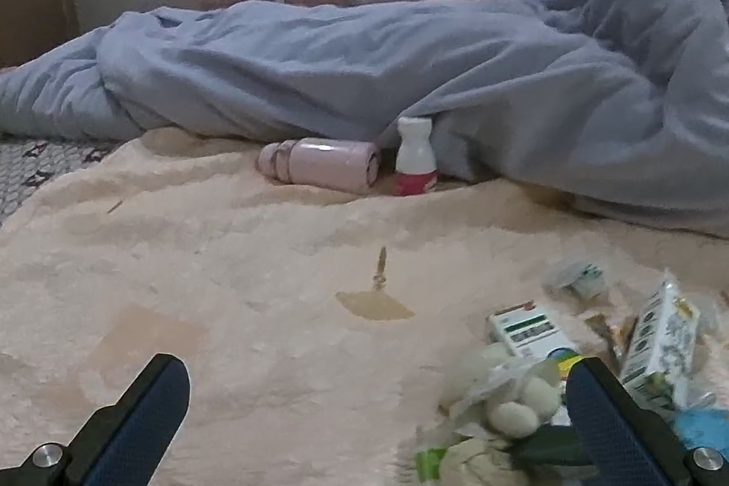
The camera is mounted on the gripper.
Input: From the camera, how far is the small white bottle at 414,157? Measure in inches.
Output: 20.4in
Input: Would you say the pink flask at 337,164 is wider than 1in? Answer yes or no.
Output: yes
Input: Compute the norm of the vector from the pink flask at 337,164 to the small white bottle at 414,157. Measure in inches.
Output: 3.7in
